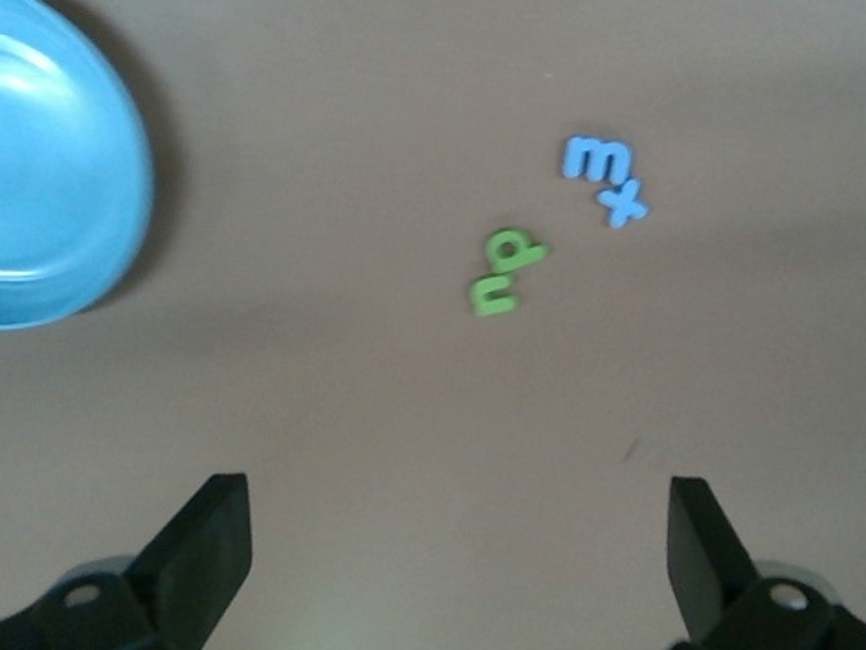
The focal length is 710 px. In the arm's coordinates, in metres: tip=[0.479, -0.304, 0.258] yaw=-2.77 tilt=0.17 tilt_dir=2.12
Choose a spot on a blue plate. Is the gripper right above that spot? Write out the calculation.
Blue plate: pixel (30, 156)
Spot straight below the gripper: (471, 235)
Gap right in the picture: about -0.250 m
Gap up in the picture: about 0.056 m
Picture right, in the arm's axes = (cos(yaw), sin(yaw)) = (cos(-2.77), sin(-2.77)) = (-0.932, -0.363)
Picture up, in the arm's axes = (-sin(yaw), cos(yaw)) = (0.363, -0.932)
Move = gap right * picture right + gap up * picture up = -0.250 * (-0.932, -0.363) + 0.056 * (0.363, -0.932) = (0.253, 0.039) m
Target = tip + move = (0.479, -0.304) + (0.253, 0.039) = (0.732, -0.265) m
Distance to move = sqrt(0.253^2 + 0.039^2) = 0.256 m
Lined up (within 0.02 m)? 0.256 >= 0.02, so no
